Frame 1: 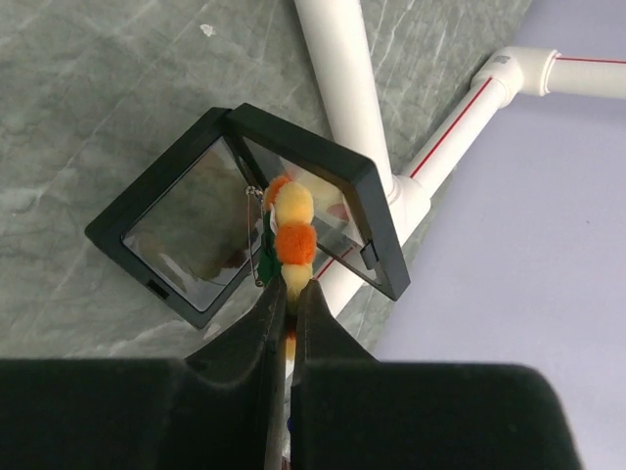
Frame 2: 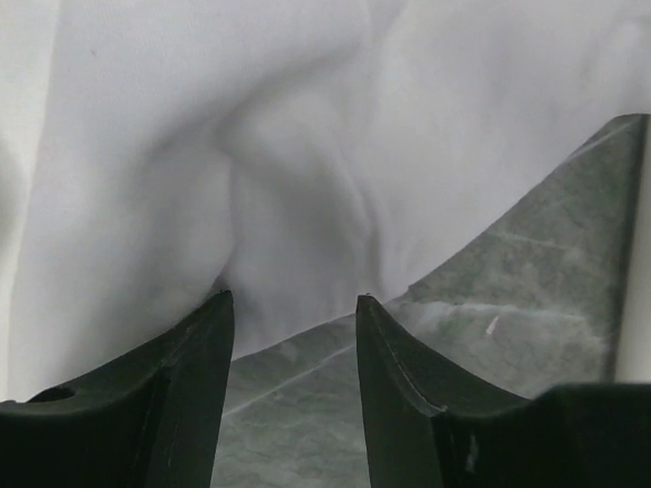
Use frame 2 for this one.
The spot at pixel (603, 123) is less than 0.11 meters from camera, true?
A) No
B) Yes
A
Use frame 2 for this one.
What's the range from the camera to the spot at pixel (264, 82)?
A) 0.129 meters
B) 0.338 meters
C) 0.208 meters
A
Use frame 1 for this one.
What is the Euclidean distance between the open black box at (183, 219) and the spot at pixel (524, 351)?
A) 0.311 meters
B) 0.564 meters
A
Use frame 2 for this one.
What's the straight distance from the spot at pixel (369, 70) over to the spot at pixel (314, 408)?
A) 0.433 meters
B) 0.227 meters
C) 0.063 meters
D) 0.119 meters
D
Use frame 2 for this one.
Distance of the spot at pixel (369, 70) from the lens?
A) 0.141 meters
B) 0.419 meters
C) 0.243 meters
A
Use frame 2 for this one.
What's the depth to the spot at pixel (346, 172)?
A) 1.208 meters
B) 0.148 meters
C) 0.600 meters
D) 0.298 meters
B
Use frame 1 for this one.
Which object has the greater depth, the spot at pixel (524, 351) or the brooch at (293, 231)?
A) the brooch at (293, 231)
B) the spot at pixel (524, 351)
B
